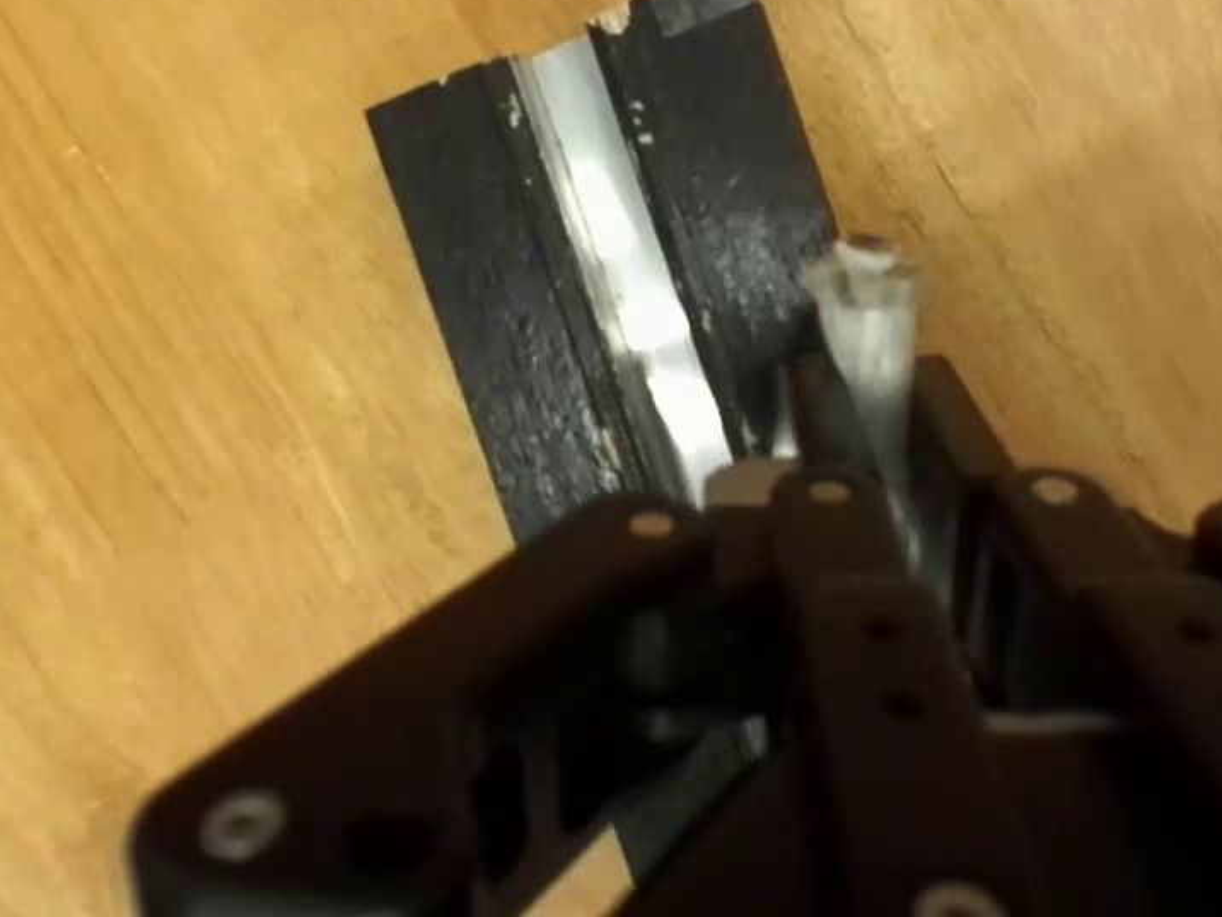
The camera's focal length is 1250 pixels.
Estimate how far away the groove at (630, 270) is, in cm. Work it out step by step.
Actual span ≈ 1.4 cm
Opposite edges: (585, 286), (666, 259)
Span in pixels = √((666 - 585)² + (286 - 259)²) = 85 px
Depth = focal length · actual span / span in pixels = 1250 · 1.4 / 85 = 20.6 cm
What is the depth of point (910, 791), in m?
0.078
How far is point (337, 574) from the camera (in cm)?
28.1
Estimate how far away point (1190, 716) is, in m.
0.088
